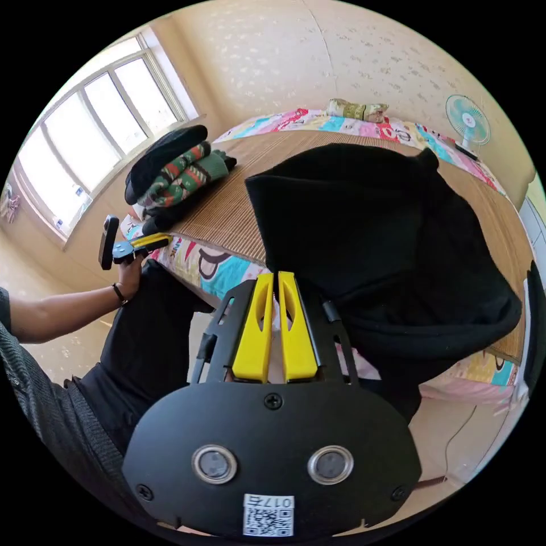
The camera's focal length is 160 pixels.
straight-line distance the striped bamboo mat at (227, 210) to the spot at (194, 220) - 0.126 meters
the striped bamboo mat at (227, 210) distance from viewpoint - 0.451 meters
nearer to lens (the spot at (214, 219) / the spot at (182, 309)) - the spot at (214, 219)
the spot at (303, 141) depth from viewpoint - 0.624 meters
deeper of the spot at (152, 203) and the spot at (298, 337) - the spot at (152, 203)
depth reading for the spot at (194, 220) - 0.472 meters
